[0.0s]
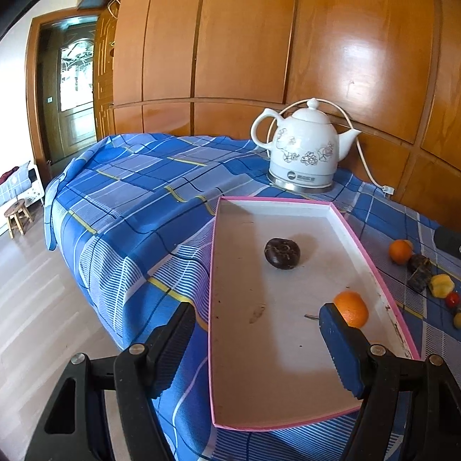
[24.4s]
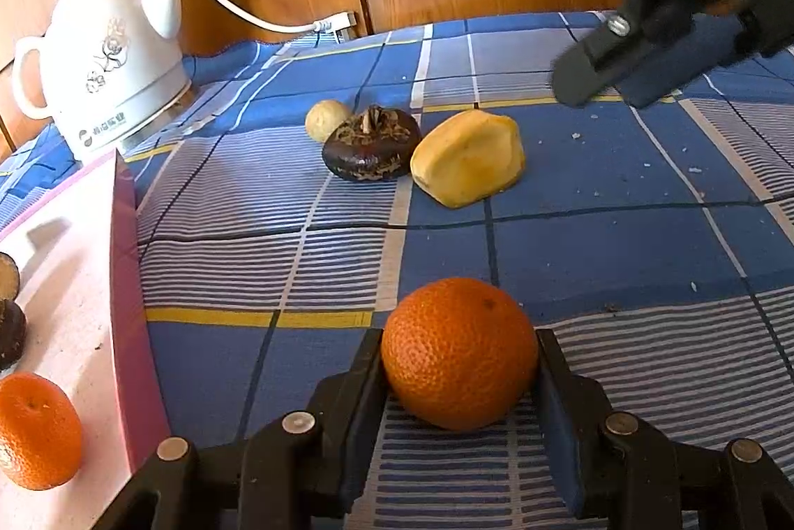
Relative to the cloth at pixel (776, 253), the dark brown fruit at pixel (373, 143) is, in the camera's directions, 6.6 in left, 1.9 in up and 2.0 in forward.
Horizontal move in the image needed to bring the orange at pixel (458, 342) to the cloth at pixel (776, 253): right.
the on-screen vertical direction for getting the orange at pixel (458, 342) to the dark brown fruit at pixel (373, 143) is up
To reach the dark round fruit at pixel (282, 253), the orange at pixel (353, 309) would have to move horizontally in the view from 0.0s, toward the left.
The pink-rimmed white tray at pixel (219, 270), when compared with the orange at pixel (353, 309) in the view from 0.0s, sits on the left.
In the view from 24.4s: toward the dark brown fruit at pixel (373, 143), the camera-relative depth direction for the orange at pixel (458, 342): farther
